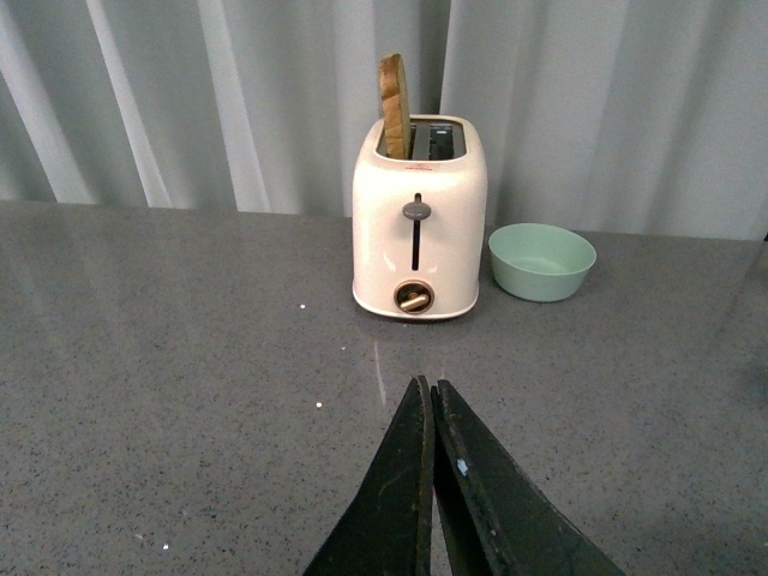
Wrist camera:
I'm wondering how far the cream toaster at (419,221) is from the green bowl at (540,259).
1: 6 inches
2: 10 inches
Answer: 2: 10 inches
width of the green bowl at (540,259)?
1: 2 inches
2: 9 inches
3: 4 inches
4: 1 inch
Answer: 3: 4 inches
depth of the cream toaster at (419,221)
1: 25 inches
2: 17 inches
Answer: 2: 17 inches
